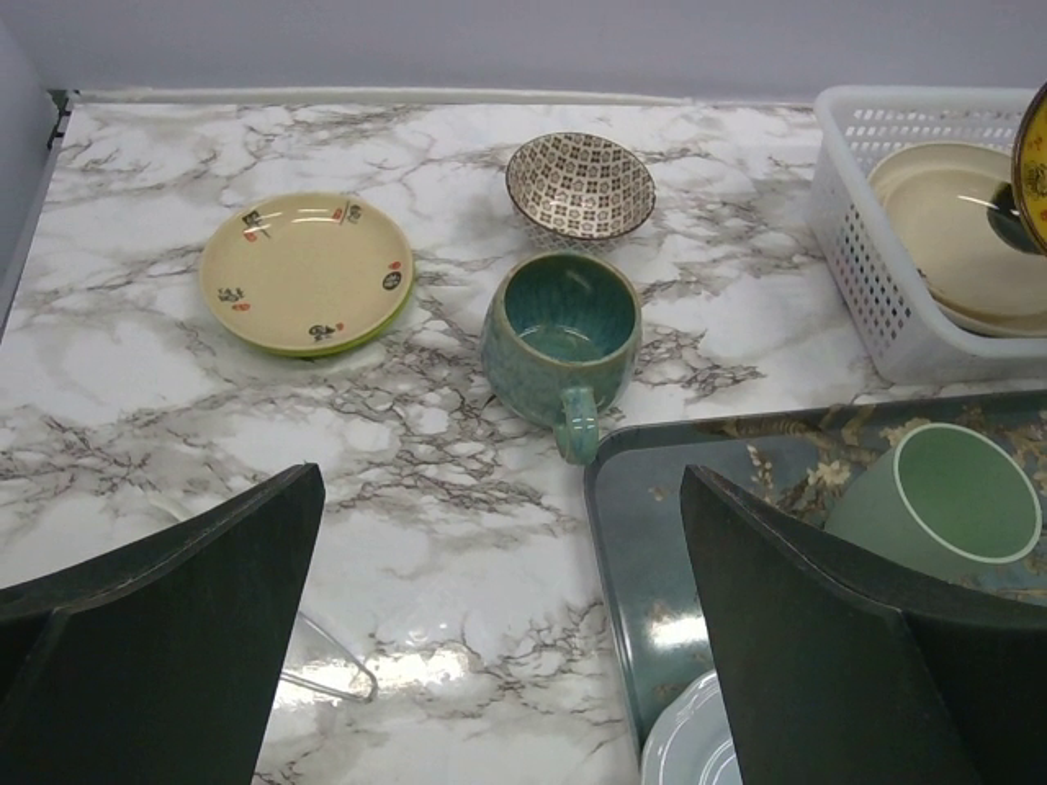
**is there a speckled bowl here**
yes

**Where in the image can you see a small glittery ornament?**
no small glittery ornament in view

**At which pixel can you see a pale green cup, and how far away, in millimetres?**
(941, 491), 379mm

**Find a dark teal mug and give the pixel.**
(561, 326)

